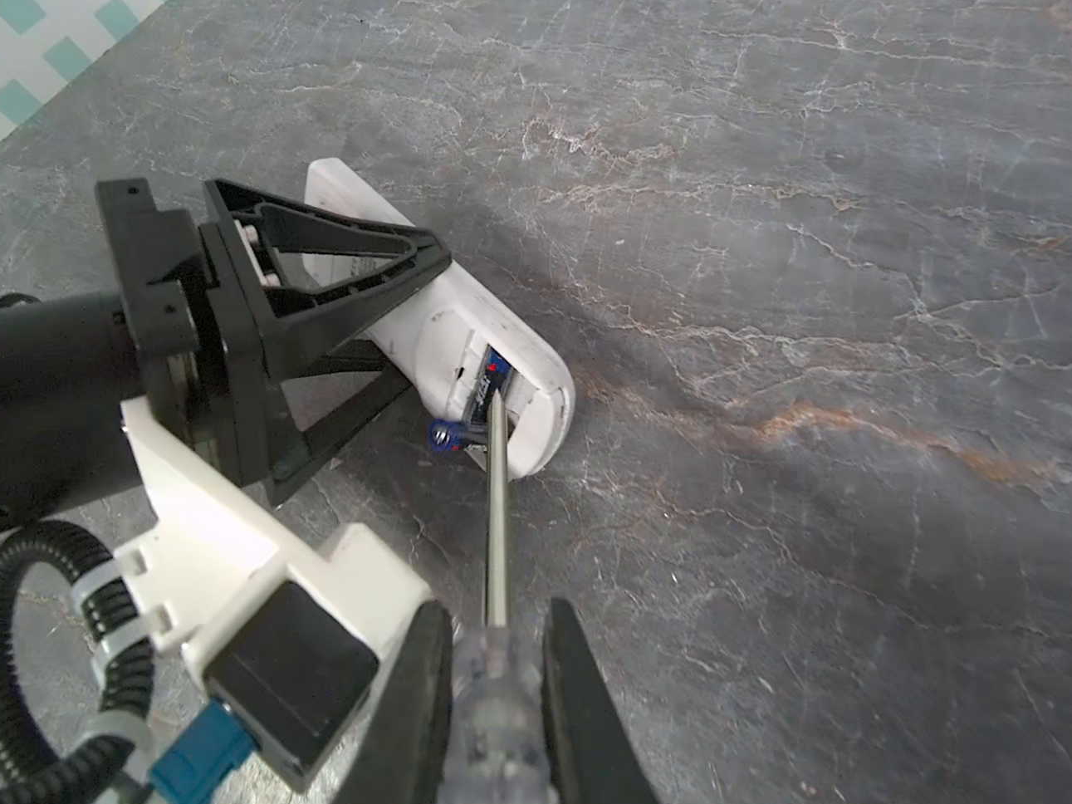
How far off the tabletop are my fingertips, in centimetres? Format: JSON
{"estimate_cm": 11}
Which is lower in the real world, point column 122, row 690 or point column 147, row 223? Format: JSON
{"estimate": "point column 122, row 690"}
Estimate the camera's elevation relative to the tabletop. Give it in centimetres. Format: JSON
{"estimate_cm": 21}
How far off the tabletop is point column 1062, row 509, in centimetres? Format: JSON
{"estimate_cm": 0}
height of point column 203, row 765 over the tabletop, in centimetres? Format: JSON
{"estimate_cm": 9}
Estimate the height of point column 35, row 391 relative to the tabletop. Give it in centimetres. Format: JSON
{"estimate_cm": 12}
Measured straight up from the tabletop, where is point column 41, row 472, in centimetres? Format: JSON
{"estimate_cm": 11}
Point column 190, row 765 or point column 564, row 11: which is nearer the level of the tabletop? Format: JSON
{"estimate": "point column 564, row 11"}
